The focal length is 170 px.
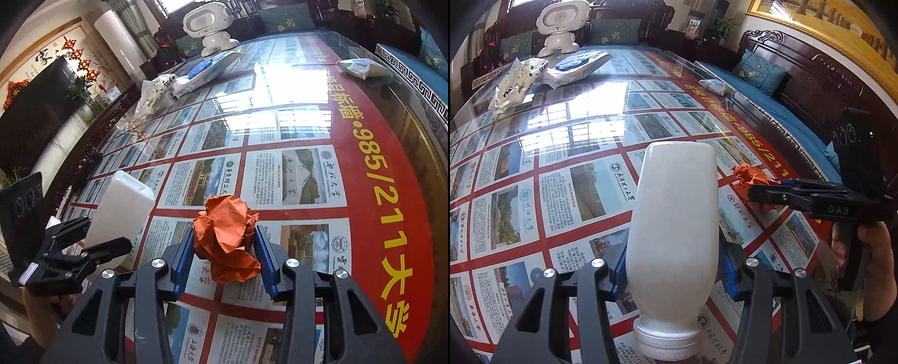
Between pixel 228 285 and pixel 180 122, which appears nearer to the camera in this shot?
pixel 228 285

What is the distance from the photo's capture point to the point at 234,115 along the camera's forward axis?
9.60 inches

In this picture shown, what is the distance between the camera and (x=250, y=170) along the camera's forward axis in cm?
17.4

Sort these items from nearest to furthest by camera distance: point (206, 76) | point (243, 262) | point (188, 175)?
point (243, 262)
point (188, 175)
point (206, 76)

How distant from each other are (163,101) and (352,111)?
0.416 m

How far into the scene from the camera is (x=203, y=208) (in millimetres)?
171

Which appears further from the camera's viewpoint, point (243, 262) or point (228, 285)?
point (228, 285)

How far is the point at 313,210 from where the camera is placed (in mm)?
126

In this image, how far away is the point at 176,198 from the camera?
0.194 meters

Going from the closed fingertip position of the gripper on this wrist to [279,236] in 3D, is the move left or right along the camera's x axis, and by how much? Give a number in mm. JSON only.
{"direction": "right", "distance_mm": 43}

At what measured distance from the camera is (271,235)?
13.0 centimetres

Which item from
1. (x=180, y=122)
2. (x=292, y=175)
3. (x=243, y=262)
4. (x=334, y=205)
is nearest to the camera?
(x=243, y=262)

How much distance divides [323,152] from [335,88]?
0.516ft

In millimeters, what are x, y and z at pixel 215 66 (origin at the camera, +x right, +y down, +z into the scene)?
(-19, -309, 358)

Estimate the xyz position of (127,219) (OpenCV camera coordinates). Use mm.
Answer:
(-91, 30, 144)

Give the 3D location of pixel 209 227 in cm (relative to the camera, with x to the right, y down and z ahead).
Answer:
(-0.9, 2.5, 10.7)

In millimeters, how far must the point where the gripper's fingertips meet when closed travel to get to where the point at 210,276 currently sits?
39

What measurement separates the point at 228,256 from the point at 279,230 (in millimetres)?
51

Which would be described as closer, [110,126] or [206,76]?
[206,76]

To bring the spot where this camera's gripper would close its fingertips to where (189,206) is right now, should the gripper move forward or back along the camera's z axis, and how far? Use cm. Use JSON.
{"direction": "forward", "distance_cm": 5.0}

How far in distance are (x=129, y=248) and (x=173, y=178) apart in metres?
0.110

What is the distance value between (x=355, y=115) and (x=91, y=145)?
1770mm

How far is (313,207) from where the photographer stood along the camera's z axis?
128 millimetres

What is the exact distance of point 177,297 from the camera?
6.4cm

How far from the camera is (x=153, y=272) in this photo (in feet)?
0.228

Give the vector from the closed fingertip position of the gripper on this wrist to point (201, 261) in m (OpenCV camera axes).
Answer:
(-0.020, 0.027, 0.011)

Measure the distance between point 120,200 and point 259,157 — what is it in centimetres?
14.6
